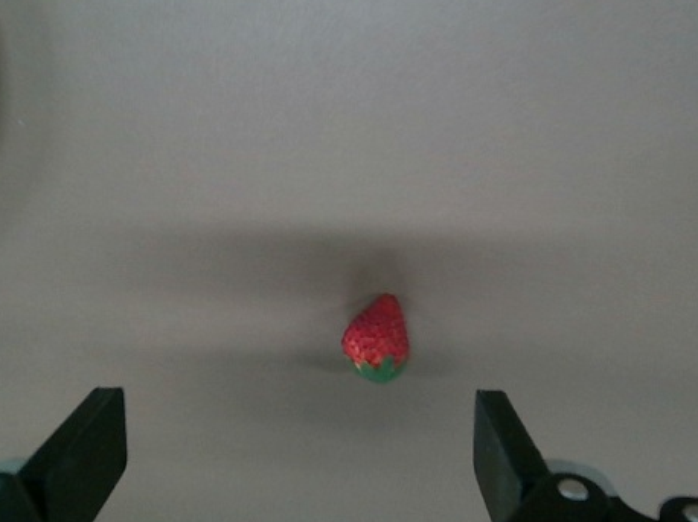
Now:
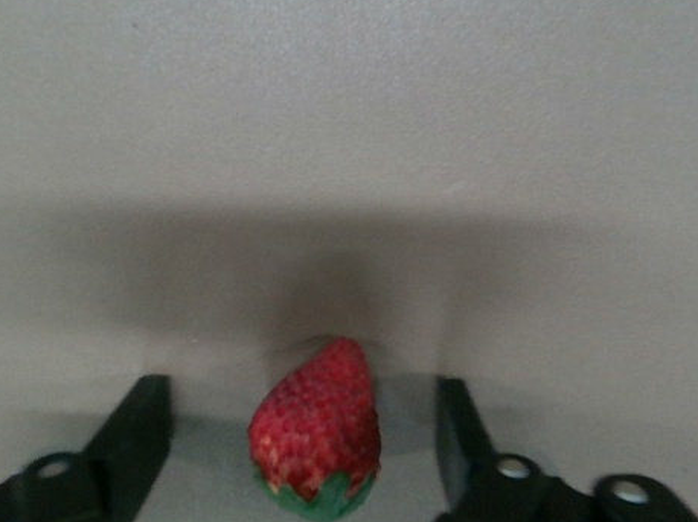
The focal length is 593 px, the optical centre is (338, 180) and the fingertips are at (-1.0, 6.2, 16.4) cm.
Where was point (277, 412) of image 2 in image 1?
[357, 329]
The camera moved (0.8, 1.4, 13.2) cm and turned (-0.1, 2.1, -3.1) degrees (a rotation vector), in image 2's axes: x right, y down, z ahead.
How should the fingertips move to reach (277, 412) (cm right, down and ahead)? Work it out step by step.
Match in image 1: (357, 329)
Lens distortion: small
Without the rotation = (357, 329) rotated by (0.1, -2.1, 3.1) degrees = (327, 328)
Parallax in y = 328 - 412 = -84 px
Pixels from centre = 328 - 180 = 148 px
Depth = (focal length · move down - pixels from centre · move ahead) / parallax = (593 · 1.4 - 148 · 13.2) / (-84) = (830.2 - 1953.6) / (-84) = -1123.4 / (-84) = 13.4 cm
Right of the camera = (x - centre x) · depth / focal length = (277 - 338) · 13.4 / 593 = -1.4 cm
Down from the camera = (y - centre y) · depth / focal length = (412 - 180) · 13.4 / 593 = 5.2 cm
Offset = (right, down, depth) - fingertips = (-1.4, 5.2, 13.4) - (-1.0, 6.2, 16.4) = (-0.4, -1.0, -3.0) cm
If I closed now, would that point be between the fingertips? maybe
